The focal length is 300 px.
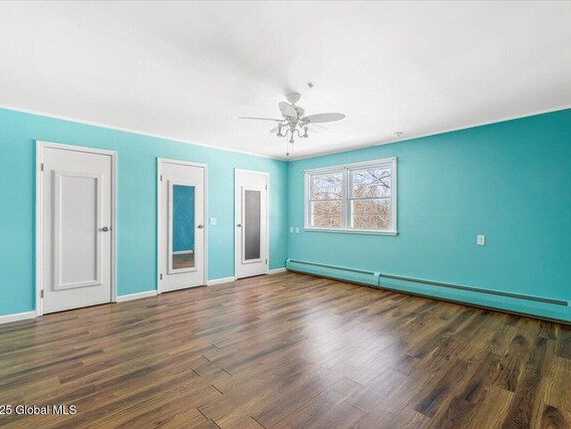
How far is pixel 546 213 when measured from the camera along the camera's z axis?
3470 millimetres

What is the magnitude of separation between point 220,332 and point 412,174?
3705 millimetres

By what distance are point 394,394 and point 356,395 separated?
0.27m

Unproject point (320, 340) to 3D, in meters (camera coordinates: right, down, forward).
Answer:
(0.36, 1.28, 2.99)

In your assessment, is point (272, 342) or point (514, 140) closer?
point (272, 342)

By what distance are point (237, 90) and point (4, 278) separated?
3489 millimetres

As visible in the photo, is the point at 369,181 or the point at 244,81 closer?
the point at 244,81

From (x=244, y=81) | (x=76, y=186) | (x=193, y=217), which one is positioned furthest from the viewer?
(x=193, y=217)

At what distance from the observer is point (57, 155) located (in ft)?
12.9

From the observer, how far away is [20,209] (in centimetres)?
367

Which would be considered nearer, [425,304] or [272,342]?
[272,342]

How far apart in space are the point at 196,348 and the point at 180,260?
7.90ft

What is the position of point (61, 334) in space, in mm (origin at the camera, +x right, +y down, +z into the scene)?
(-2380, 1272, 3223)

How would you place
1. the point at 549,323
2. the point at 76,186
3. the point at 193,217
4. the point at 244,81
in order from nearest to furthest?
the point at 244,81 → the point at 549,323 → the point at 76,186 → the point at 193,217

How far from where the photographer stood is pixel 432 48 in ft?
7.31

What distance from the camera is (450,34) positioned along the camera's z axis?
2056 millimetres

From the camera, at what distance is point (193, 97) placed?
3260mm

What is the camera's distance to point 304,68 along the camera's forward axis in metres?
2.57

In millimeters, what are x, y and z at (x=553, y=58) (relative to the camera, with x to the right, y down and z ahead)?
(2195, -1274, 2345)

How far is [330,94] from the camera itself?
3.10m

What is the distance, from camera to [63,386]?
7.38 feet

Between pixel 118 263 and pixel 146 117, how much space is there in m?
2.13

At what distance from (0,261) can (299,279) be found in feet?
14.2
